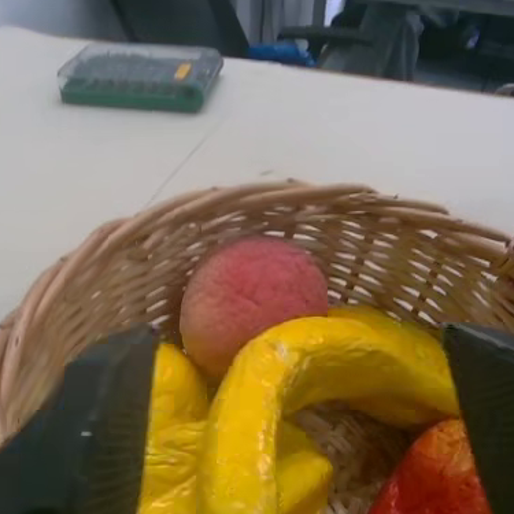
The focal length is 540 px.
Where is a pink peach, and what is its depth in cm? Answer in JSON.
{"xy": [248, 294], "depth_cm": 21.1}
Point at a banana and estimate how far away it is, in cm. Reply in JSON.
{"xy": [269, 439], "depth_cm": 14.8}
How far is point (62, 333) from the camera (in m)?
0.185
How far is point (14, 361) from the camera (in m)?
0.152
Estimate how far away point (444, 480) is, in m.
0.193
